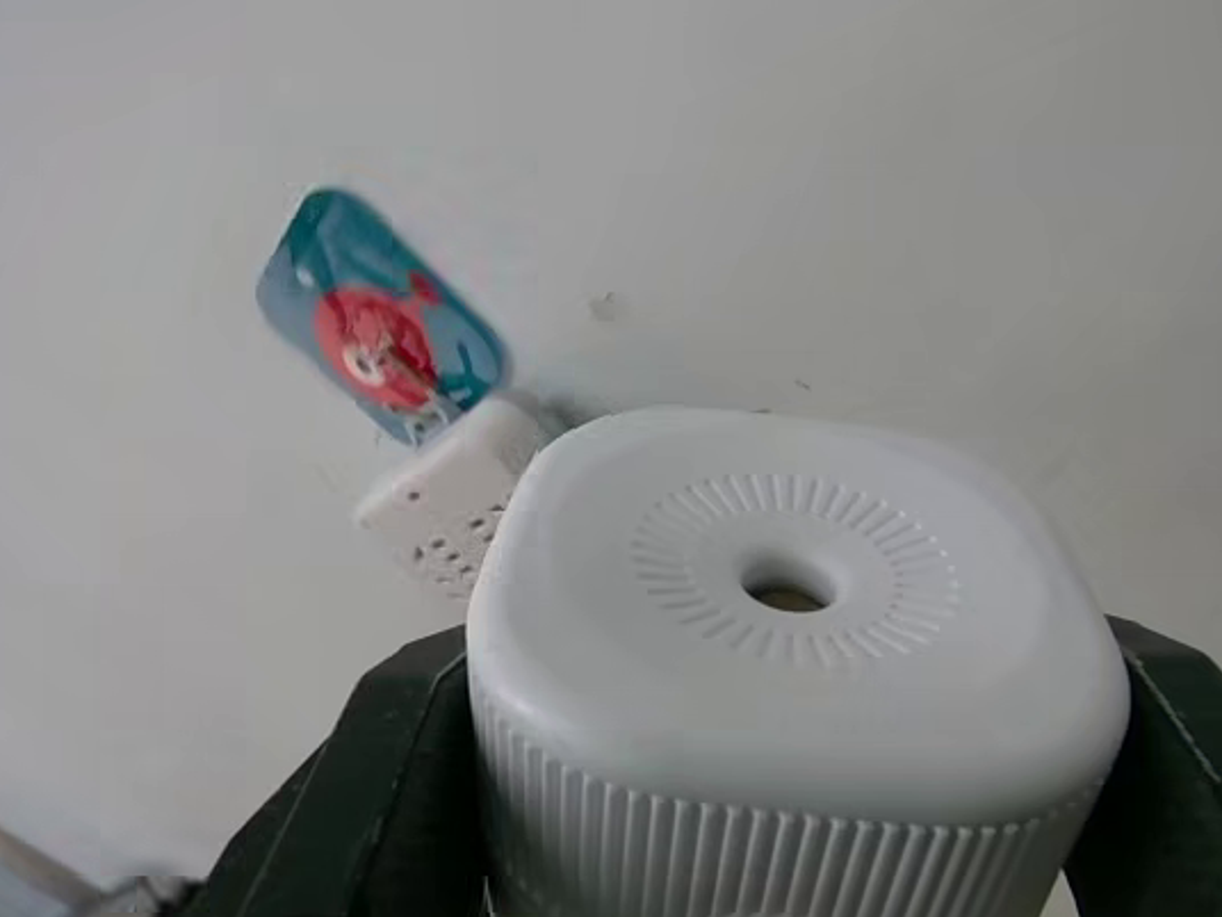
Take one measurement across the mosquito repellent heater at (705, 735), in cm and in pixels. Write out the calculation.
Actual span ~ 5.0 cm
Opposite edges: (475, 715), (1107, 771)
Span in the image = sqrt((1107 - 475)**2 + (771 - 715)**2) = 634 px
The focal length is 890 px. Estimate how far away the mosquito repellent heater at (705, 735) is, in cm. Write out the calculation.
Distance = focal length * actual span / span in the image = 890 * 5.0 / 634 = 7.0 cm
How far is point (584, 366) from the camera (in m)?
0.273
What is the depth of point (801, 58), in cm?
19.1
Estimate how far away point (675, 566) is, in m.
0.082
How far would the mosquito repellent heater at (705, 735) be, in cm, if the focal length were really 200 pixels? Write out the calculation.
Distance = focal length * actual span / span in the image = 200 * 5.0 / 634 = 1.6 cm
